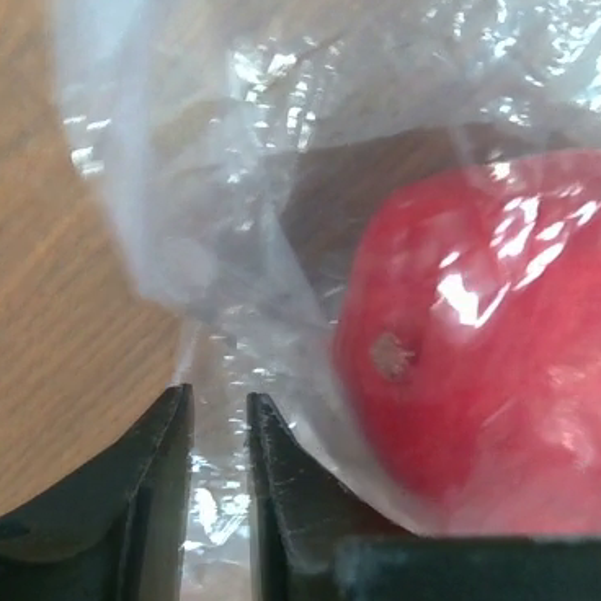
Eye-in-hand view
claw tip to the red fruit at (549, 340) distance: 7.5 cm
